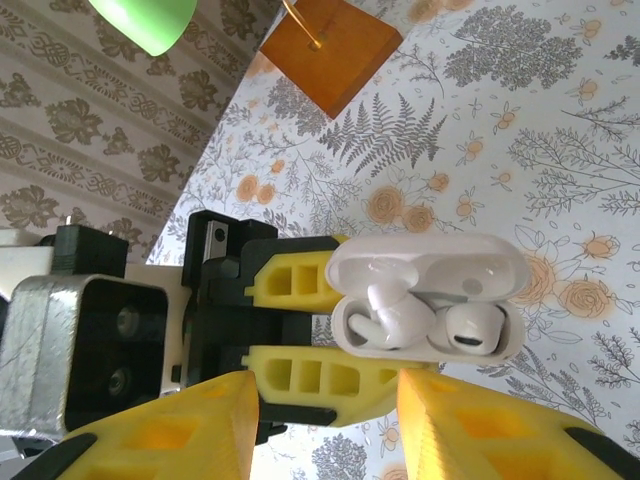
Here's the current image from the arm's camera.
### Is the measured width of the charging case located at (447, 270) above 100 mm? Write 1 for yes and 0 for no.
0

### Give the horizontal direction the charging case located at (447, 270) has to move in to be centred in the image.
Left

